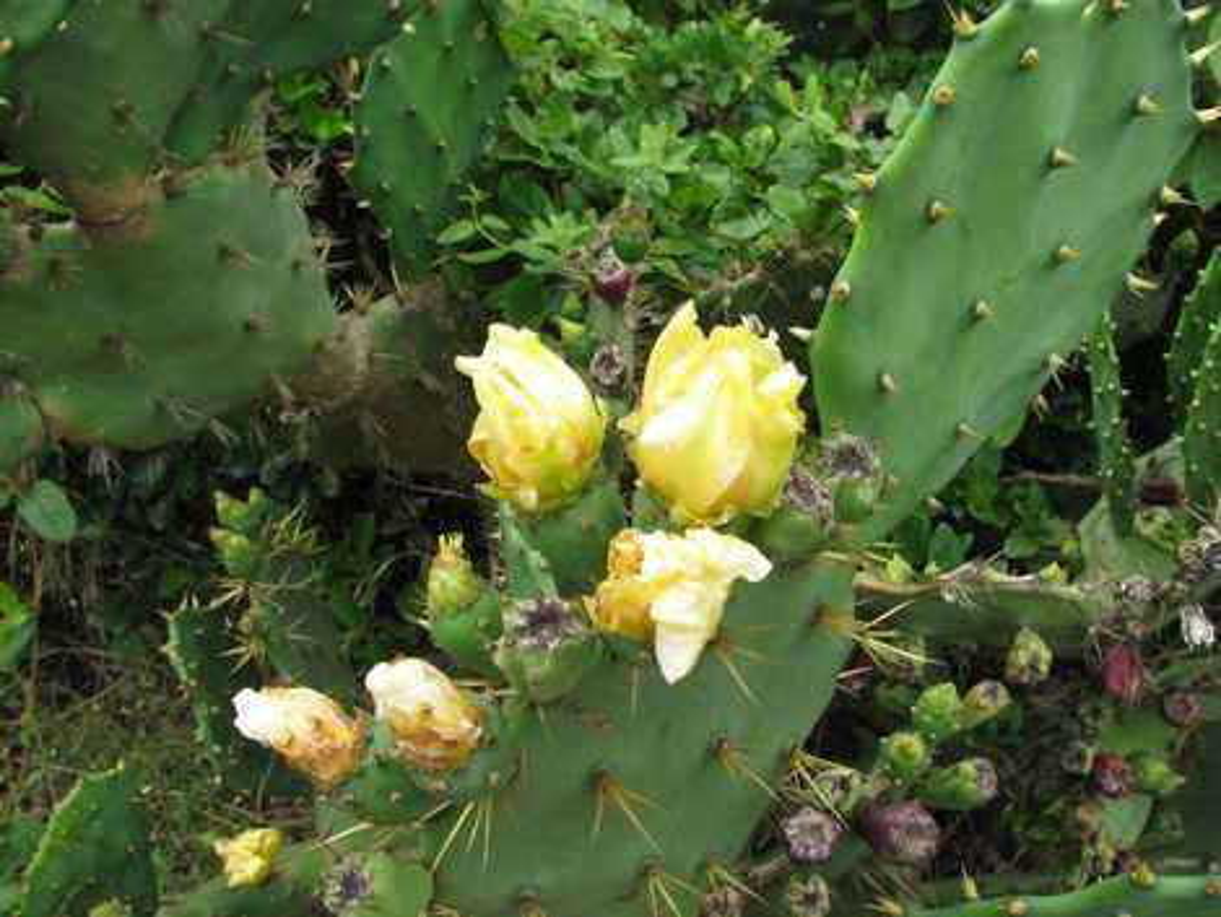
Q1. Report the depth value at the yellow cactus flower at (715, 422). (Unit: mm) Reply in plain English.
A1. In this image, the depth of the yellow cactus flower at (715, 422) is roughly 747 mm.

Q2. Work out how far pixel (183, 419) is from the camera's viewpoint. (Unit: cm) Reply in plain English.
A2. From the viewpoint of this photo, pixel (183, 419) is 104.0 cm away.

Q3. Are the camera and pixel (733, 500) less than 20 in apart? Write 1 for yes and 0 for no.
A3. 0

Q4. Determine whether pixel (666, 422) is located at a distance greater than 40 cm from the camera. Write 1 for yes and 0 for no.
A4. 1

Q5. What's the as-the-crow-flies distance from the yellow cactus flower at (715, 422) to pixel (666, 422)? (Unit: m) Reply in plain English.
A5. The real-world distance between the yellow cactus flower at (715, 422) and pixel (666, 422) is approximately 0.016 m.

